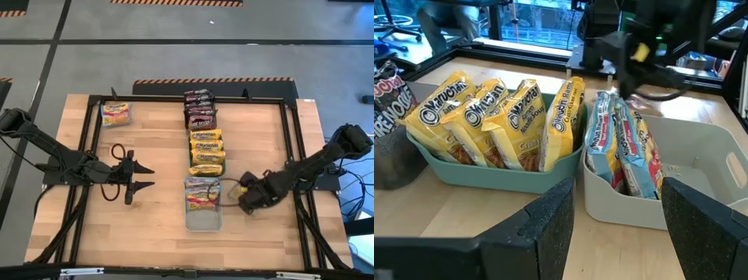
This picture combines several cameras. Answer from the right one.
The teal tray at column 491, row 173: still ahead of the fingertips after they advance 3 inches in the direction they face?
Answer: Yes
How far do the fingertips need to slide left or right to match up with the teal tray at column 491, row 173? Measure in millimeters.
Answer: 131 to the left
